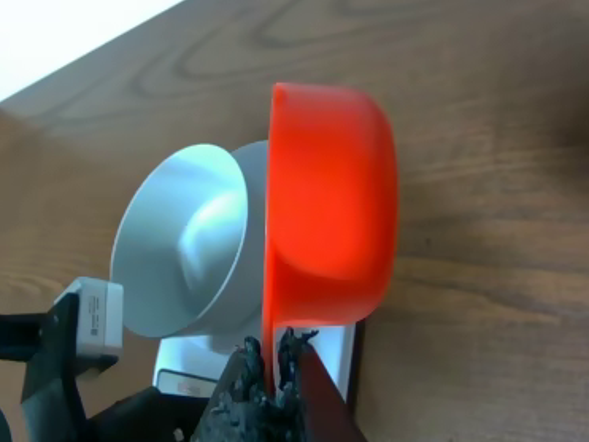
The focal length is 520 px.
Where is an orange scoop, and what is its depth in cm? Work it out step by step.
Position in the image: (332, 166)
Edge pixels: (267, 233), (394, 237)
Size in the image = √((394 - 267)² + (237 - 233)²) = 127 px
Actual size ≈ 2.4 cm
Depth = focal length · actual size / size in the image = 520 · 2.4 / 127 = 9.8 cm
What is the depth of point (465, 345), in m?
0.25
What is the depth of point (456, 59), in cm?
31.9
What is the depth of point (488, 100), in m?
0.29
